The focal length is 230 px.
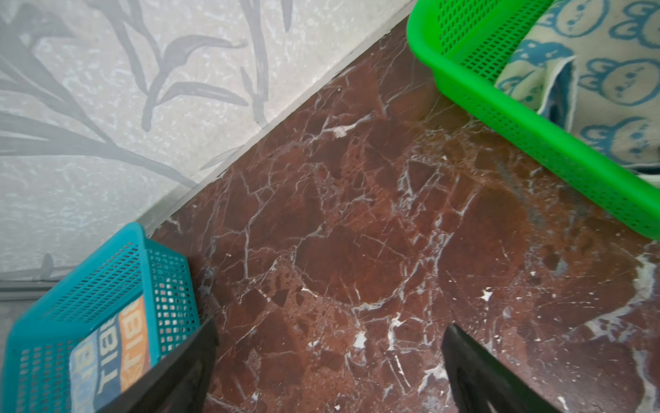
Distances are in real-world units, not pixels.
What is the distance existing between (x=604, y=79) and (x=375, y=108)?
26.1cm

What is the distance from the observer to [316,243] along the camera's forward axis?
355mm

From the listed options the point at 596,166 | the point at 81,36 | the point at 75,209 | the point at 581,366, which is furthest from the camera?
the point at 75,209

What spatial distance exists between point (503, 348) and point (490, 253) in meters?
0.09

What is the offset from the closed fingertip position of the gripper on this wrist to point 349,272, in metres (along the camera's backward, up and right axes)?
(-0.231, -0.036, 0.029)

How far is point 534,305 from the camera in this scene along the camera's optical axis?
9.63 inches

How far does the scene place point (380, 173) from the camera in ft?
1.13

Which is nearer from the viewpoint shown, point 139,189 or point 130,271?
point 130,271

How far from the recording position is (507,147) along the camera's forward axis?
292mm

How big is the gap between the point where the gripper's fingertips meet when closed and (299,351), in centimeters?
26.9

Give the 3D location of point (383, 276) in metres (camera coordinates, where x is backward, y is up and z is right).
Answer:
(-0.307, -0.087, 0.073)

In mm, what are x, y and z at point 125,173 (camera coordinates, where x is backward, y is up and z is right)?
(-426, 55, -374)

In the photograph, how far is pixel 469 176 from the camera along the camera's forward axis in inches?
11.81

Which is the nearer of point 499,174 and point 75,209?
point 499,174

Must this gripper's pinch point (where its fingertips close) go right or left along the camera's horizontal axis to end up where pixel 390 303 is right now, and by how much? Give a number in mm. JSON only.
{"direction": "right", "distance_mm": 79}

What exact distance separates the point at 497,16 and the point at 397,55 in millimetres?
140

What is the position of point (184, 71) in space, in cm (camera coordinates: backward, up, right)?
(-35.2, 19.1, -22.0)

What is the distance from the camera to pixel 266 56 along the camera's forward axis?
39.1 cm

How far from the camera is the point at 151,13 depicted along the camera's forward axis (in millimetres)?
291

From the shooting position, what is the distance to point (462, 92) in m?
0.28

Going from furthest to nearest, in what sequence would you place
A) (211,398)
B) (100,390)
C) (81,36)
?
(100,390) > (211,398) > (81,36)

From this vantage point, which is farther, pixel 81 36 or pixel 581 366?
pixel 81 36

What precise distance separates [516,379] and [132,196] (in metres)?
0.61

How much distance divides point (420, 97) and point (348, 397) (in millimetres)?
398

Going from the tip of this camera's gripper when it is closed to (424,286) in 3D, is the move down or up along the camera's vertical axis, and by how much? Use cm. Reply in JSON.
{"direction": "down", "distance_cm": 4.3}

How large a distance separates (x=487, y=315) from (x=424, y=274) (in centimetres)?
7.4

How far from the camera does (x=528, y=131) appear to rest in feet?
0.68
